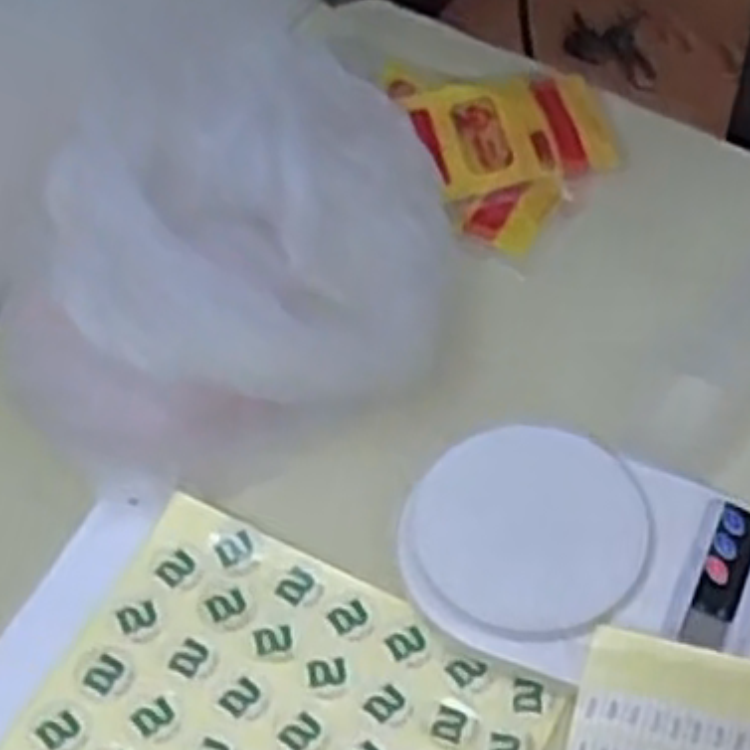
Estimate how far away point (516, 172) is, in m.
0.849
